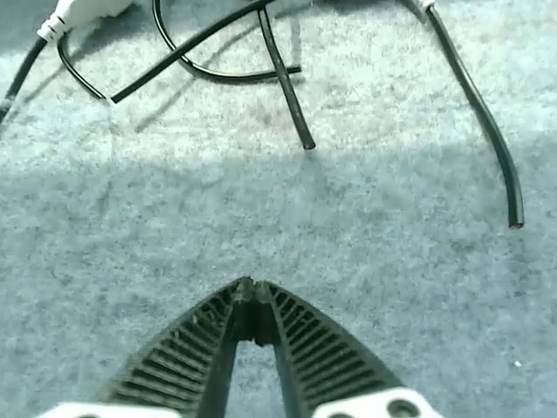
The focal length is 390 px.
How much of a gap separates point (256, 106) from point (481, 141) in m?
0.11

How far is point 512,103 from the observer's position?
0.19 meters

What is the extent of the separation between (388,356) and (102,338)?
12.0 cm

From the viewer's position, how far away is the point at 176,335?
0.10 m

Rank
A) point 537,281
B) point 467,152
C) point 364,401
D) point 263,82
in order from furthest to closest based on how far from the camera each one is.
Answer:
point 263,82
point 467,152
point 537,281
point 364,401

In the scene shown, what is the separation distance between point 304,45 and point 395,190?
3.77 inches

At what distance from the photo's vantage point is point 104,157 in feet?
0.66

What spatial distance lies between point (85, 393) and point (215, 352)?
0.11m

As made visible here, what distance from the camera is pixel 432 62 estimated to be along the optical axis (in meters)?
0.20

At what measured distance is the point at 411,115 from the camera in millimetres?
191

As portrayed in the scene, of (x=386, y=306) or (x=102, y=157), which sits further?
(x=102, y=157)

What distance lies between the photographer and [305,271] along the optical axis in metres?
0.17

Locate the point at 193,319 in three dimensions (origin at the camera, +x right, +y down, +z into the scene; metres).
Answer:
(-0.025, 0.029, 0.103)

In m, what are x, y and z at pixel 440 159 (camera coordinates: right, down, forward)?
(0.071, -0.023, 0.181)

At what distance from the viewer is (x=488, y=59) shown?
197 mm

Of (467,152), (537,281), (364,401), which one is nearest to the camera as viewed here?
(364,401)

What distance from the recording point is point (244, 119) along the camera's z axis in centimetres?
20.0

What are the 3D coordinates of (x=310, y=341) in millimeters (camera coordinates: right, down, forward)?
(6, 33, 97)

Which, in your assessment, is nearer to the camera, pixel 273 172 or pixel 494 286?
pixel 494 286

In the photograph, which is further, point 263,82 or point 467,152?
point 263,82

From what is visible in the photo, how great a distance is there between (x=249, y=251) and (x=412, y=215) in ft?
0.24

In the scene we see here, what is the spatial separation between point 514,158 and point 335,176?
3.18 inches

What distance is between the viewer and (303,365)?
0.293 ft
